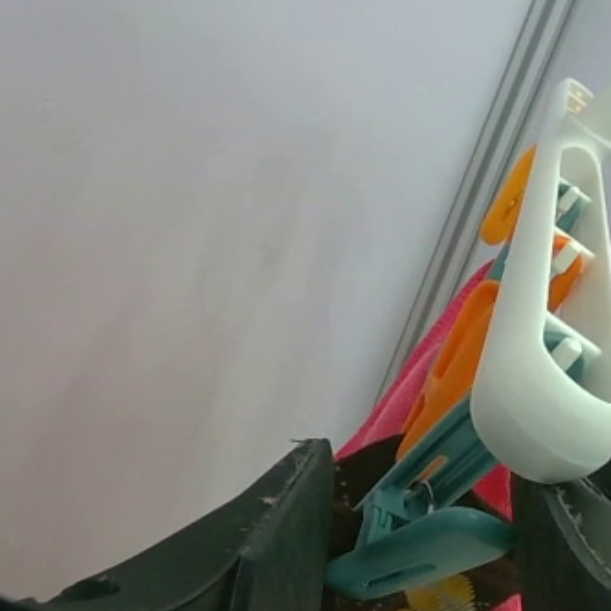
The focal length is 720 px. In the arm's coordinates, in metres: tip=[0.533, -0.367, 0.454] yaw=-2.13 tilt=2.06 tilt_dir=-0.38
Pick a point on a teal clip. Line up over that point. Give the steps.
Teal clip: at (413, 555)
Spot straight below the gripper: (417, 454)
Gap right in the image ≈ 0.003 m
Gap up in the image ≈ -0.020 m
Image right, in the arm's axes = (cos(yaw), sin(yaw)) = (cos(-2.13), sin(-2.13)) = (-0.531, -0.848)
Image up, in the arm's axes = (-sin(yaw), cos(yaw)) = (0.848, -0.531)
Move = gap right · image right + gap up · image up = 0.003 · (-0.531, -0.848) + (-0.020) · (0.848, -0.531) = (-0.019, 0.008) m
Target = tip + move = (0.533, -0.367) + (-0.019, 0.008) = (0.514, -0.359) m
Length of the move = √((-0.019)² + 0.008²) = 0.021 m
Lined up to begin with (within 0.02 m)? 0.021 ≥ 0.02, so no
